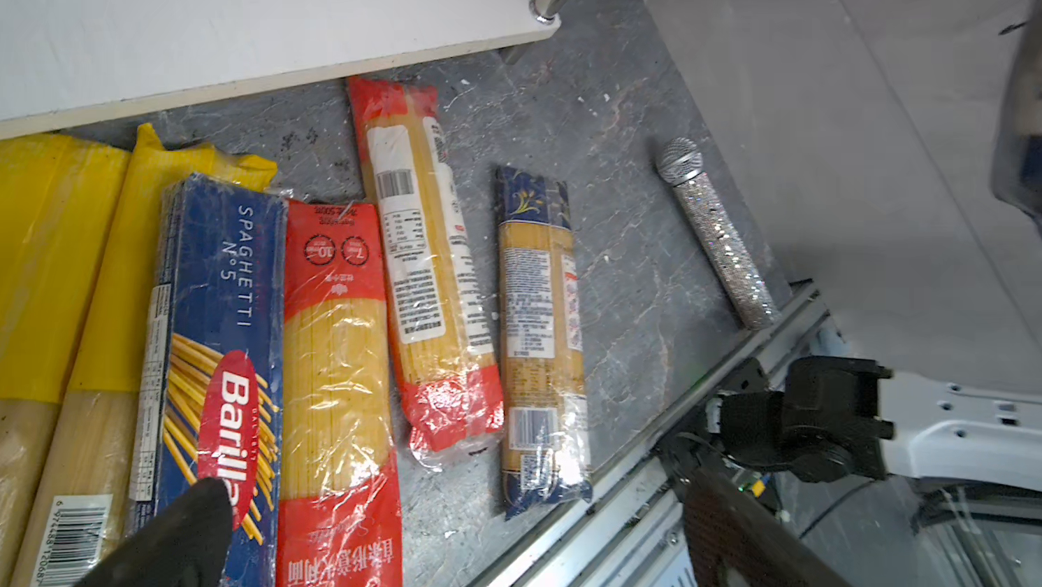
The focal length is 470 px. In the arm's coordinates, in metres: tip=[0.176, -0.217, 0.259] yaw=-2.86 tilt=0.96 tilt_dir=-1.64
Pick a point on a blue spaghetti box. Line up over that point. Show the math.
Blue spaghetti box: pixel (217, 304)
Spot straight below the gripper: (286, 479)
Error right in the image ≈ -0.052 m
Error up in the image ≈ 0.083 m
Image right, in the arm's axes = (cos(yaw), sin(yaw)) = (cos(-2.86), sin(-2.86)) = (-0.961, -0.278)
Image up, in the arm's axes = (-sin(yaw), cos(yaw)) = (0.278, -0.961)
Move = error right × image right + error up × image up = -0.052 × (-0.961, -0.278) + 0.083 × (0.278, -0.961) = (0.073, -0.065) m
Goal = tip + move = (0.176, -0.217) + (0.073, -0.065) = (0.249, -0.282) m
Length of the move = √(0.073² + (-0.065)²) = 0.098 m
Lined up to begin with (within 0.02 m)? 0.098 ≥ 0.02, so no
